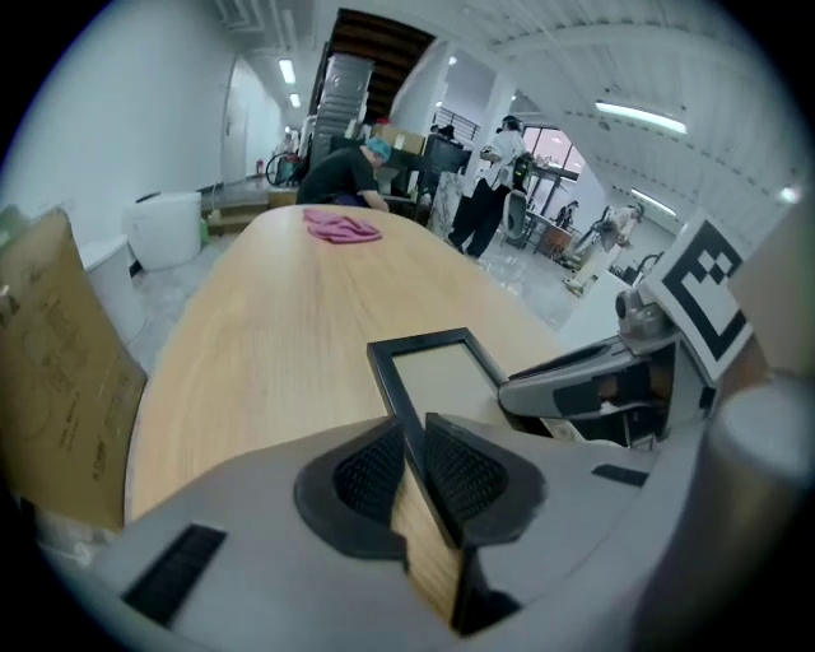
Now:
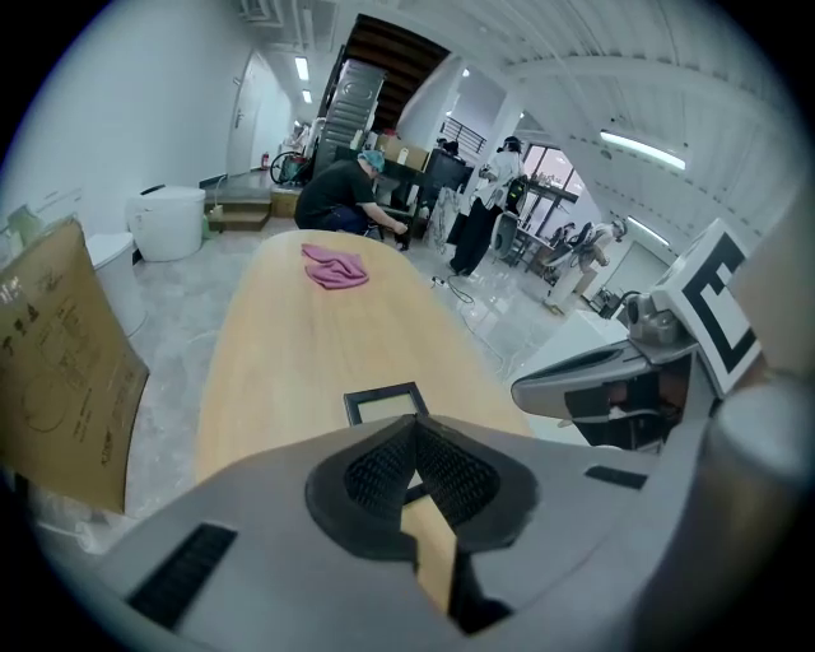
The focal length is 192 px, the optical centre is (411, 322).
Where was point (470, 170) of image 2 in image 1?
[468, 153]
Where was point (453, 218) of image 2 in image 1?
[457, 201]
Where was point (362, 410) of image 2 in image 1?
[397, 364]
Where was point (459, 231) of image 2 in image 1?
[463, 215]
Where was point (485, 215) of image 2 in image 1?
[490, 197]
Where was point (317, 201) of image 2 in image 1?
[317, 189]
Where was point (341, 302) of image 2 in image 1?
[353, 255]
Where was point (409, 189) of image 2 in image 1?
[408, 176]
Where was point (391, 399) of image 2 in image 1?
[437, 350]
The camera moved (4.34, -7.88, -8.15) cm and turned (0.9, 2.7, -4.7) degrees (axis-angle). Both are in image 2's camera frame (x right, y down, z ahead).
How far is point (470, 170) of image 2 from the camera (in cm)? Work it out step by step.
Match in image 1: (468, 153)
Lens distortion: too large to triangulate
Estimated depth: about 232.8 cm
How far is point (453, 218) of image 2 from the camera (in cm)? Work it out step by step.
Match in image 1: (457, 201)
Lens distortion: too large to triangulate
Estimated depth: about 211.6 cm
